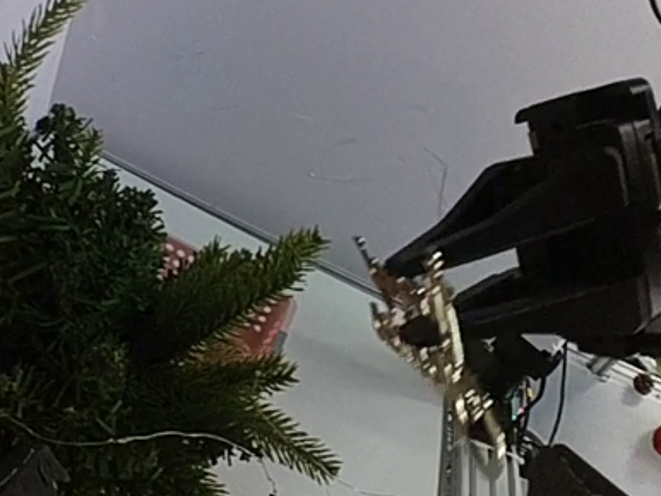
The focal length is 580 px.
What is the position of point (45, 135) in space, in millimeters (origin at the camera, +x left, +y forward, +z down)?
(96, 177, -36)

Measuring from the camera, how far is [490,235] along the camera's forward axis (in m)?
0.173

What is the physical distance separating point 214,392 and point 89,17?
749 mm

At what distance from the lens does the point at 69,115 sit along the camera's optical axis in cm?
17.0

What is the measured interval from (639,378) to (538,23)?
69.1 cm

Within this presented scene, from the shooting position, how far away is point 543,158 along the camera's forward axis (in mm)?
202

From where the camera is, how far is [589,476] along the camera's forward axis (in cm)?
8.5

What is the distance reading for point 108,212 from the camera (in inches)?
8.13

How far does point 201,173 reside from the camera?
89.3 cm

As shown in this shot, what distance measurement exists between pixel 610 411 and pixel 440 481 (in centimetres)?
42.2

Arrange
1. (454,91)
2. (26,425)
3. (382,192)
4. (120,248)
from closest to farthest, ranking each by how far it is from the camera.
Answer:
(26,425)
(120,248)
(454,91)
(382,192)

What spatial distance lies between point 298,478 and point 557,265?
0.452m

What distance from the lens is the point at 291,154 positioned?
854mm

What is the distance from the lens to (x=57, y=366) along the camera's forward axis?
0.612 feet

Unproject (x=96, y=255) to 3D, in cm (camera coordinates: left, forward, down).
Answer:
(8.4, 19.9, 0.4)

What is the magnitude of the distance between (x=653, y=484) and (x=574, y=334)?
816 millimetres

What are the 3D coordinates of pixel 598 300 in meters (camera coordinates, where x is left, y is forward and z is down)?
(-0.087, 0.176, 0.018)

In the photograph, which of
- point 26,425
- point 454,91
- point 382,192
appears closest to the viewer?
point 26,425

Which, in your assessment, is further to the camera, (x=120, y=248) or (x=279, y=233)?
(x=279, y=233)

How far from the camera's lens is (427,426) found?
71.4 cm

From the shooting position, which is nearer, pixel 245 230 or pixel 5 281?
pixel 5 281

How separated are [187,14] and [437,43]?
0.356 meters

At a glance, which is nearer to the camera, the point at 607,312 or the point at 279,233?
the point at 607,312
